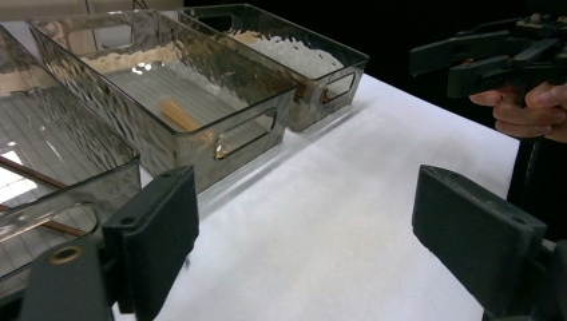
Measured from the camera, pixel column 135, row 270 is 0.065 m away.
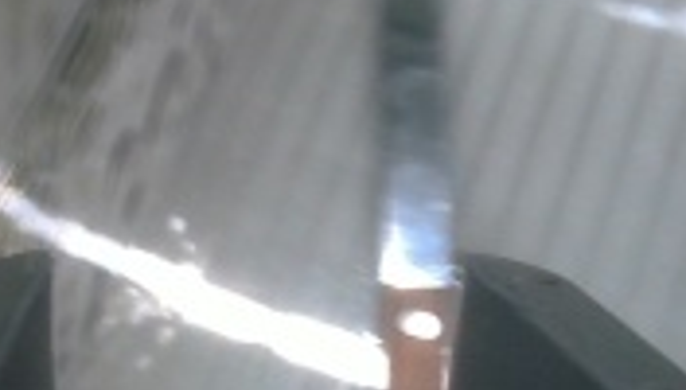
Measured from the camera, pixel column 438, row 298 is 0.201 m away.
